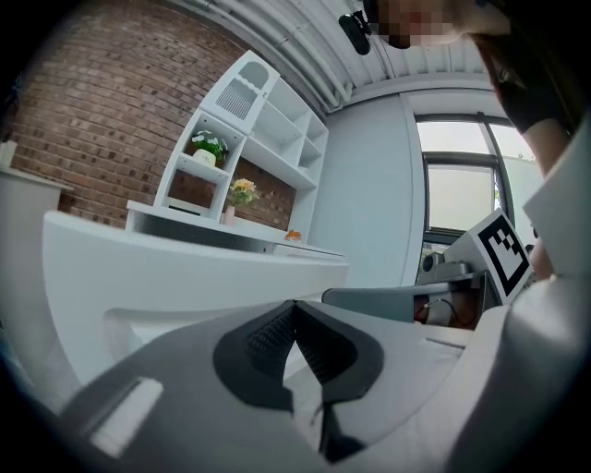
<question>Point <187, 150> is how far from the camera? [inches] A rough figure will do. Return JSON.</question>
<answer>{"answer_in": 25}</answer>
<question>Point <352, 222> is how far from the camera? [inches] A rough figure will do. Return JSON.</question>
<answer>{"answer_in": 48}</answer>
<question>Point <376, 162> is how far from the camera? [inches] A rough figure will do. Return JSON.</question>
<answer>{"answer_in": 46}</answer>
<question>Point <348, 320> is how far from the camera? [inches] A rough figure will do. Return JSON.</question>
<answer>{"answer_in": 3}</answer>
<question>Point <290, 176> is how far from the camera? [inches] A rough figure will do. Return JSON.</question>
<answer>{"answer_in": 43}</answer>
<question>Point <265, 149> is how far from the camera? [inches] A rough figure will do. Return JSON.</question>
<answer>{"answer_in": 30}</answer>
